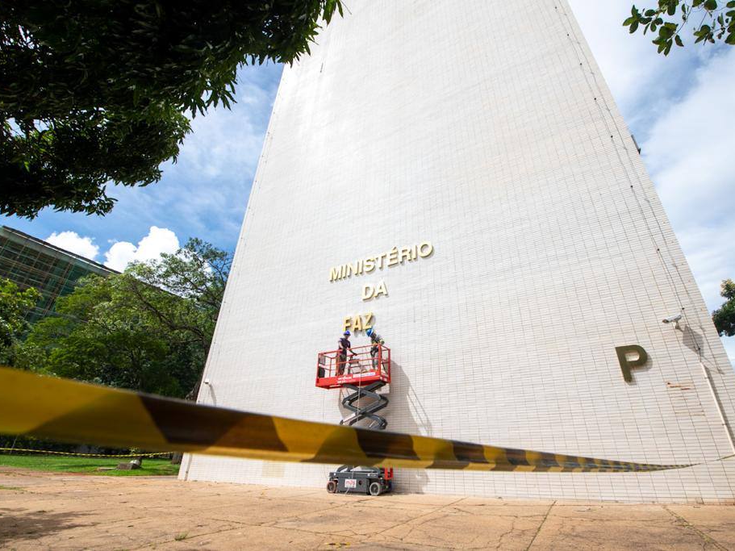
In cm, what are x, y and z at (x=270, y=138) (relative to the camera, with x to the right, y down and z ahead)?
(-394, -562, 1527)

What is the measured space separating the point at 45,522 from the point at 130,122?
466 cm

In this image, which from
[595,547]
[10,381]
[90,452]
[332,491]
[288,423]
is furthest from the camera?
[90,452]

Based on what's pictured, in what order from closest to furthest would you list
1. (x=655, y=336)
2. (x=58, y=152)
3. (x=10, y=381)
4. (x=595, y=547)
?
(x=10, y=381) < (x=595, y=547) < (x=58, y=152) < (x=655, y=336)

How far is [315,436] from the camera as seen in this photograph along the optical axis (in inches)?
39.2

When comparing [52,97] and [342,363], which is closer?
[52,97]

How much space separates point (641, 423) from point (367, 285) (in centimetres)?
624

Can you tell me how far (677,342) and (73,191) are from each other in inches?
371

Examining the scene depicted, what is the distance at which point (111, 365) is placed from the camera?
20.1 m

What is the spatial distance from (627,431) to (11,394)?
744 cm

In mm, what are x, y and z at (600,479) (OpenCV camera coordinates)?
(3766, 3290, 5825)

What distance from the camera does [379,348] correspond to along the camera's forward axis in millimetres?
8338

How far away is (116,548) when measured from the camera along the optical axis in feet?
10.3

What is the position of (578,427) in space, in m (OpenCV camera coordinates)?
(3.61, 2.60, 6.17)

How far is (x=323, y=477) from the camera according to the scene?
844 cm

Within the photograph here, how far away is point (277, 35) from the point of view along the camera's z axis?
389 centimetres

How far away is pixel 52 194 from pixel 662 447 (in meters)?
9.55

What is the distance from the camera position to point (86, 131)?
16.3 feet

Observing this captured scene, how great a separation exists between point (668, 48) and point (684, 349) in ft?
15.6

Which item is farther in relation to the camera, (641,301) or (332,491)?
(332,491)

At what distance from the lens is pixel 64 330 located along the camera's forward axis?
21.8 meters

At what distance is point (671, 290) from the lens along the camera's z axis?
6.17m

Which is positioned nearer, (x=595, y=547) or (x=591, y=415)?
(x=595, y=547)
